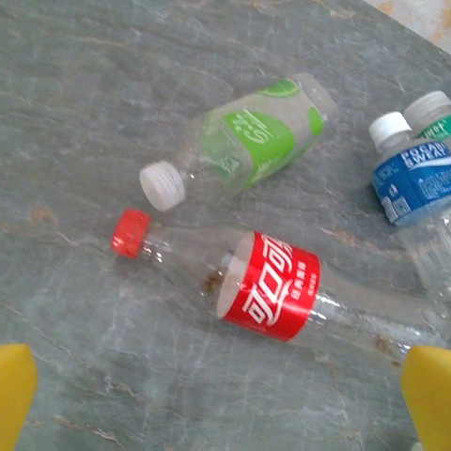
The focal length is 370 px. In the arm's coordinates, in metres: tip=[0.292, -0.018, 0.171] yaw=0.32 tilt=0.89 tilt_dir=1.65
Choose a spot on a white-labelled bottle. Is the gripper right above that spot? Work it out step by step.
White-labelled bottle: pixel (235, 145)
Going straight down, the gripper lands at: (151, 374)
Error right in the picture ≈ 0.042 m
Error up in the picture ≈ 0.144 m
Picture right, in the arm's axes = (cos(yaw), sin(yaw)) = (cos(0.32), sin(0.32)) = (0.949, 0.315)
Picture up, in the arm's axes = (-sin(yaw), cos(yaw)) = (-0.315, 0.949)
Move = error right × picture right + error up × picture up = 0.042 × (0.949, 0.315) + 0.144 × (-0.315, 0.949) = (-0.006, 0.150) m
New position = tip + move = (0.292, -0.018) + (-0.006, 0.150) = (0.286, 0.132) m
Length of the move = √((-0.006)² + 0.150²) = 0.150 m
Lined up (within 0.02 m)? 0.150 ≥ 0.02, so no
